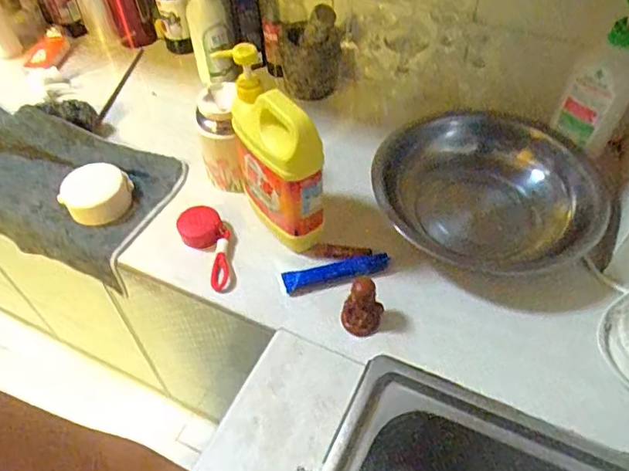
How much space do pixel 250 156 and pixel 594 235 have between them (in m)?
0.45

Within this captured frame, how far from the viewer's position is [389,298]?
2.257 feet

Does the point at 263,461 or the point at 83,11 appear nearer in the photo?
the point at 263,461

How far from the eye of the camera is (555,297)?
0.67m

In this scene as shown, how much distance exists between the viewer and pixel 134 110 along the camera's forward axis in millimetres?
945

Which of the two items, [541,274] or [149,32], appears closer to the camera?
[541,274]

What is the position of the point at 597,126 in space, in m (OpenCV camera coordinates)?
(0.402, -0.155, 0.746)

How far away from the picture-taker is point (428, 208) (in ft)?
2.66

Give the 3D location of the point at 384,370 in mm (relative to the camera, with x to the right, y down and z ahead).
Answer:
(83, 160, 622)

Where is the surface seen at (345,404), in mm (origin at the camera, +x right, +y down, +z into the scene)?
(35, 194, 602)

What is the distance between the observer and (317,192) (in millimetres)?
659

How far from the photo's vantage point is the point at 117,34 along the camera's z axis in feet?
3.53

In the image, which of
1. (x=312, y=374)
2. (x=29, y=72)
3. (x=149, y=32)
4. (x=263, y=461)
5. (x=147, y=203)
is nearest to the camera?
(x=263, y=461)

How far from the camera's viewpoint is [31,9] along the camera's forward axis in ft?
3.65

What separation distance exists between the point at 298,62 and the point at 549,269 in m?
0.54

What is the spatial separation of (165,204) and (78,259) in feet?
0.49

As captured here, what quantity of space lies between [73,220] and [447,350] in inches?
21.73

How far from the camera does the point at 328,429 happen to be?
58.1cm

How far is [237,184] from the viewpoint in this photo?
797mm

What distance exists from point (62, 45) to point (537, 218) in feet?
2.95

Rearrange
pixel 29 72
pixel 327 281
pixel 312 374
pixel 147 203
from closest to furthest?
1. pixel 312 374
2. pixel 327 281
3. pixel 147 203
4. pixel 29 72

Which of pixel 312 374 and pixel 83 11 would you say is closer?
pixel 312 374

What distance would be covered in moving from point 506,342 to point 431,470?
0.667 ft
